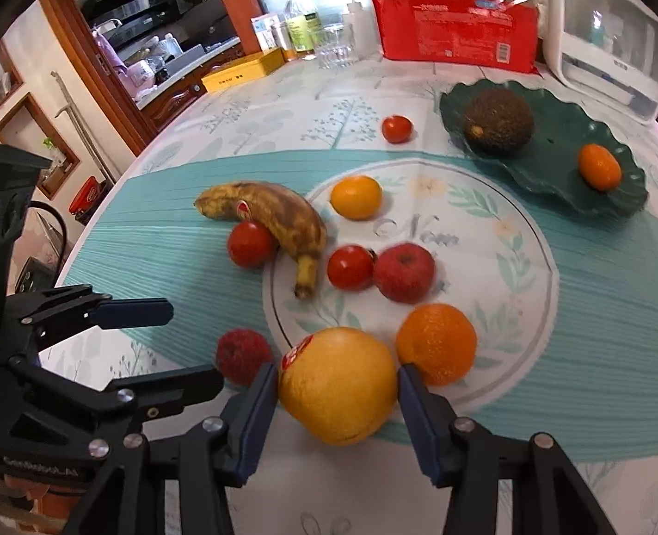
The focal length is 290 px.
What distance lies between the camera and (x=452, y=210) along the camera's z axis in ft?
0.622

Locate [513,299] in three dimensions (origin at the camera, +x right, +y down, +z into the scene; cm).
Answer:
(11.1, 1.7, 14.4)

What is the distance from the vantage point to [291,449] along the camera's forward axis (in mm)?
129

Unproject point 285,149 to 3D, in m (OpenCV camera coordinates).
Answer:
(-0.048, -0.129, 0.286)

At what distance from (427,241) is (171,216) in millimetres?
262

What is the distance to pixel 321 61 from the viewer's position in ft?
1.415

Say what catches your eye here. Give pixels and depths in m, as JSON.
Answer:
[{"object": "large yellow stickered fruit", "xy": [339, 385], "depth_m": 0.098}]

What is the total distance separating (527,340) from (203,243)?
0.842ft

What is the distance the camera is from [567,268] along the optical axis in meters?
0.143

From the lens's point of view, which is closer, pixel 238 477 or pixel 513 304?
pixel 238 477

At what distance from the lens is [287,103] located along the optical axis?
36.3 cm

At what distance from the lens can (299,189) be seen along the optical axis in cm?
23.8

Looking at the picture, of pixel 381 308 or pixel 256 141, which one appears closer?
pixel 381 308

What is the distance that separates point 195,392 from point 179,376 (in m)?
0.012

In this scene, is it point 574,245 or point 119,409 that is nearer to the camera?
point 119,409

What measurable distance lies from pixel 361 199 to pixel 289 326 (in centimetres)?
9.5

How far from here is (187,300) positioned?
20.4 centimetres

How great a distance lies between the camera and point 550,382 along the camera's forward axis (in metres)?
0.112
